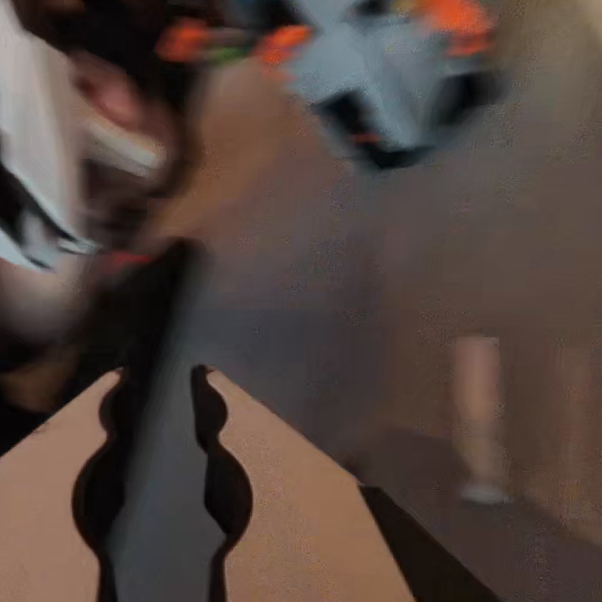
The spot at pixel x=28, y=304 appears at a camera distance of 34.6 cm.
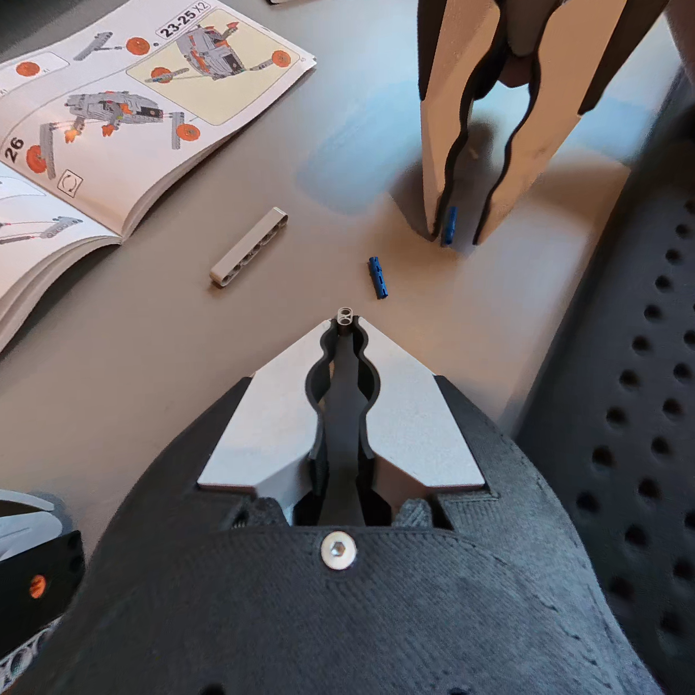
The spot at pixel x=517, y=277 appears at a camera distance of 17.7 cm.
